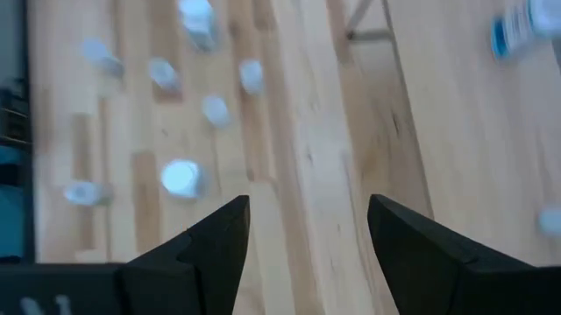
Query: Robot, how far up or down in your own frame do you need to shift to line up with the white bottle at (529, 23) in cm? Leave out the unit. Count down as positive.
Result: -8.5
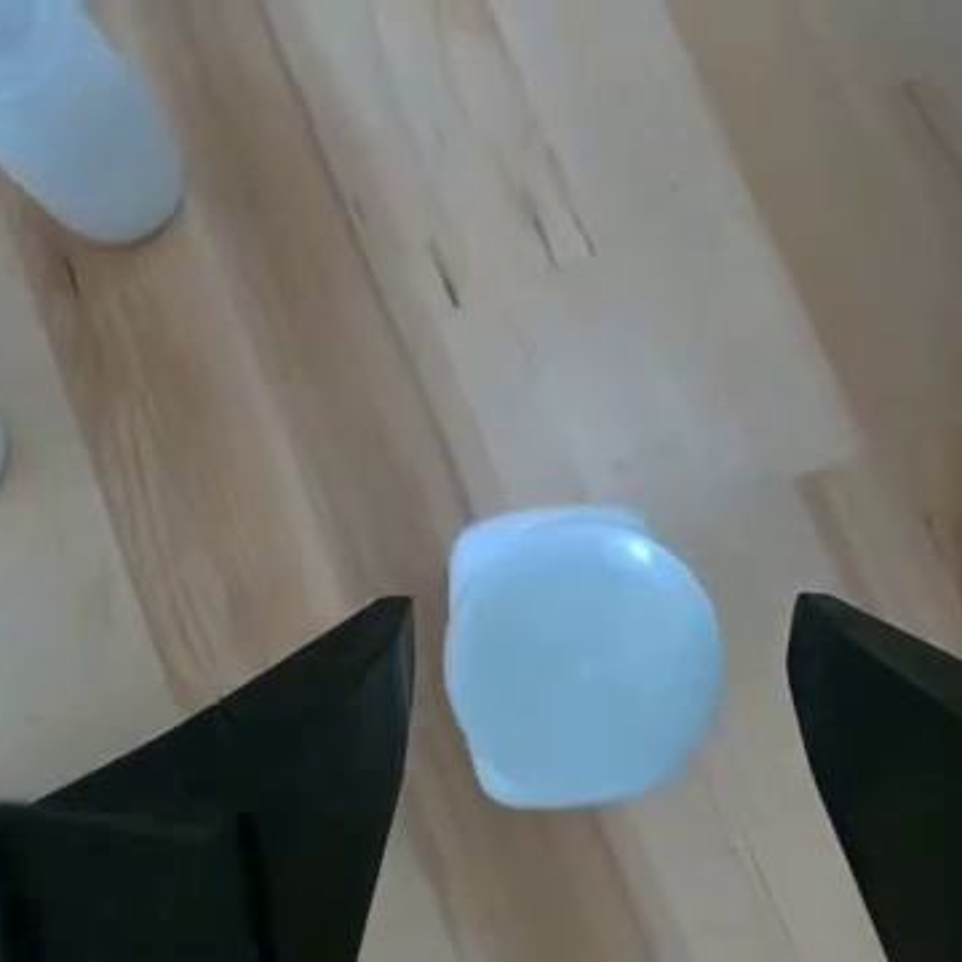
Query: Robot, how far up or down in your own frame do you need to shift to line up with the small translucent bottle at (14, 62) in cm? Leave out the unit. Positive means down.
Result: -7.3
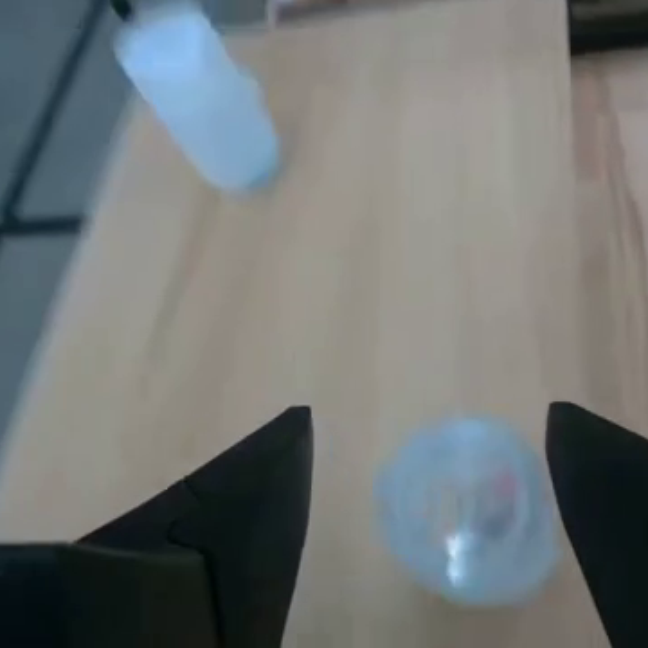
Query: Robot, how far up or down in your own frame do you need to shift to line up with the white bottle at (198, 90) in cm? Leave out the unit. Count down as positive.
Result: -6.4
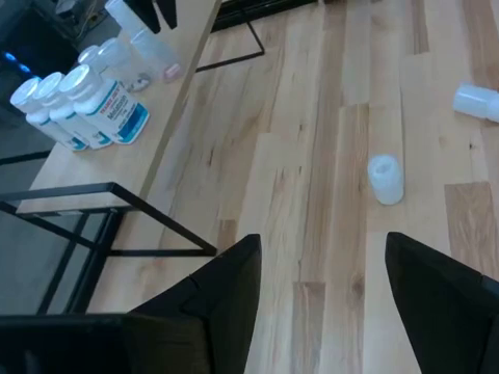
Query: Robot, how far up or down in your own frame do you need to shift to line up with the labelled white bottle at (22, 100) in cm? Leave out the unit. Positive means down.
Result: -2.4
